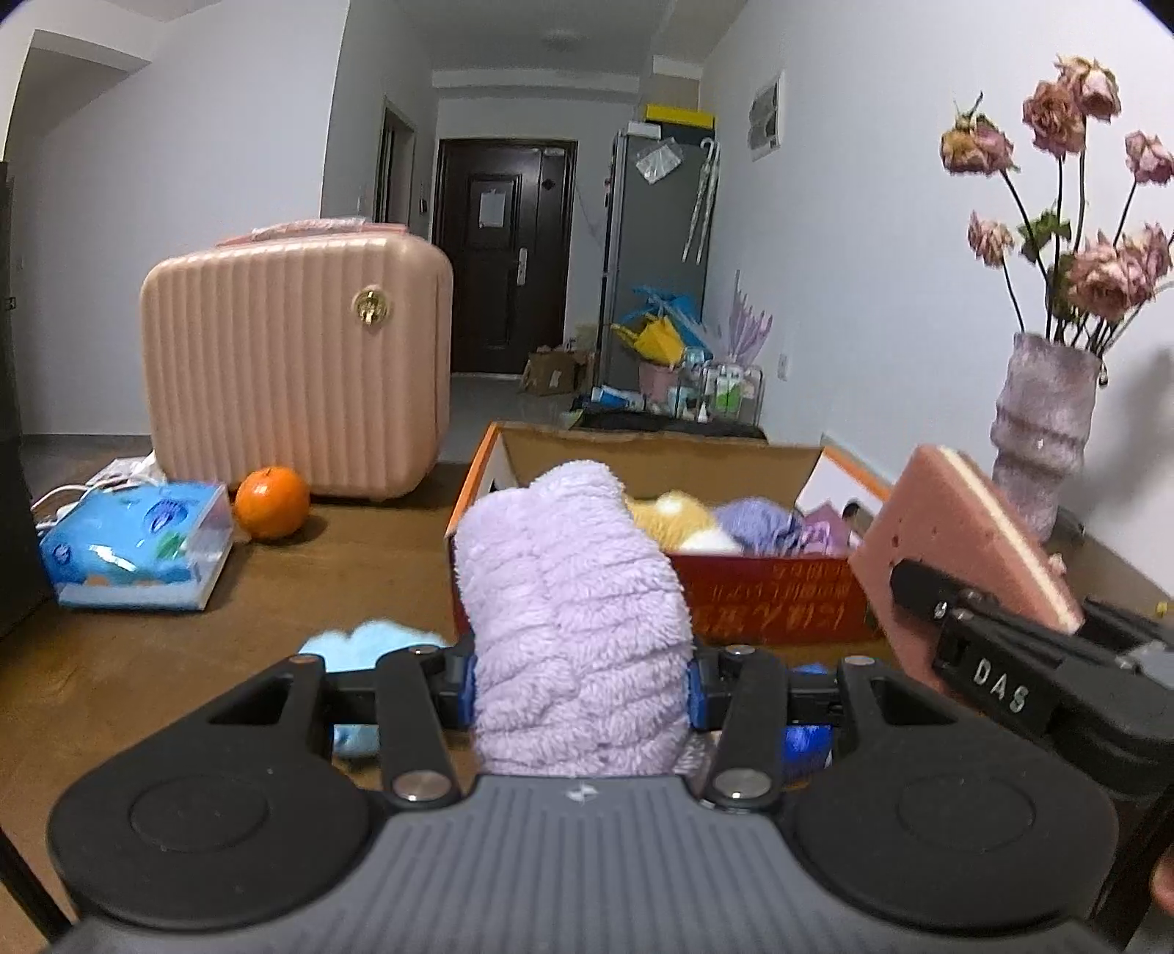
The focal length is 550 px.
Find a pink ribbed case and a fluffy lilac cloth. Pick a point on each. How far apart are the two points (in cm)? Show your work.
Pink ribbed case: at (295, 346), depth ~ 40.1 cm
Fluffy lilac cloth: at (572, 601), depth ~ 11.2 cm
Difference in the image plane ~ 27.8 cm
Depth difference = 40.1 - 11.2 = 28.9 cm
Total distance = sqrt(difference in the image plane**2 + depth difference**2) = sqrt(27.8**2 + 28.9**2) = 40.1 cm
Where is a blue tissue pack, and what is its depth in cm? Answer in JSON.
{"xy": [136, 548], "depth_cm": 26.8}
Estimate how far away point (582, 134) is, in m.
3.923
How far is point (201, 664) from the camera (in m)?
0.253
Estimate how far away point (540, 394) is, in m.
4.200
